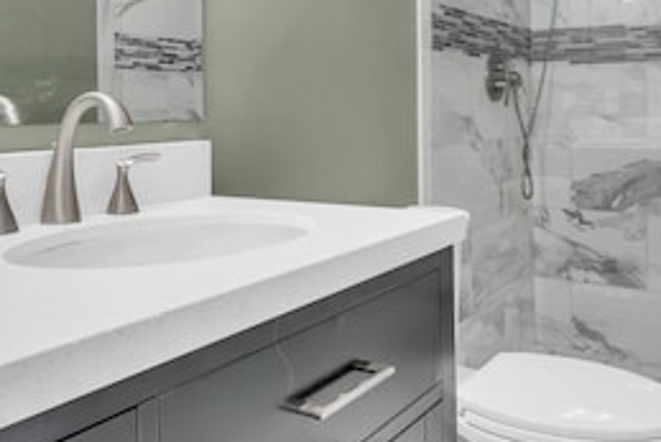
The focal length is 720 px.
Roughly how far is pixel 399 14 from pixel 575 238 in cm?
129

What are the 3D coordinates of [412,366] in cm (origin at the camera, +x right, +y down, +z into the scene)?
(12, 20, 105)

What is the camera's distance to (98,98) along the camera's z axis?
1093 mm

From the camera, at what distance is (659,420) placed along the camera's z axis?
157 cm

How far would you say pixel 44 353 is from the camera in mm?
549

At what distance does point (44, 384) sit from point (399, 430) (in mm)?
578

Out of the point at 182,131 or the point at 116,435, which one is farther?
the point at 182,131

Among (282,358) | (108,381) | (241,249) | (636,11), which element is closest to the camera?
(108,381)

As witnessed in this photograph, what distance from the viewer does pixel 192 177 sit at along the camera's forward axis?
144 centimetres

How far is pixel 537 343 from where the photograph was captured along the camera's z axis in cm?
286

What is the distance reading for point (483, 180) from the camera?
2523 mm

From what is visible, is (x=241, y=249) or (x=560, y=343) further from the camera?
(x=560, y=343)

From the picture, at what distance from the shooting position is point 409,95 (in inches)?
82.7

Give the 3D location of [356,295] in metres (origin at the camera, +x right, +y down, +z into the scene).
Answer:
(0.04, 0.09, 0.91)

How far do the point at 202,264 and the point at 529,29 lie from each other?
2227 mm

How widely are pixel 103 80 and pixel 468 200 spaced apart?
1.45 m

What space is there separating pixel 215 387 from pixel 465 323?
5.56 ft

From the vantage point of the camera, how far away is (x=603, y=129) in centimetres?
269

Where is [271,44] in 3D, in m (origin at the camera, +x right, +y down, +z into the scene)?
(-0.13, -0.40, 1.61)

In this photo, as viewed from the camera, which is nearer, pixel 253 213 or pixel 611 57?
pixel 253 213

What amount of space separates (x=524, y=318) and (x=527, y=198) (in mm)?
459

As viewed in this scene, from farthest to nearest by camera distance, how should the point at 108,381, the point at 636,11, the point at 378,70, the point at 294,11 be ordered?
the point at 636,11
the point at 378,70
the point at 294,11
the point at 108,381

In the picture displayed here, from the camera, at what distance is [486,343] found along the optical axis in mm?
2486
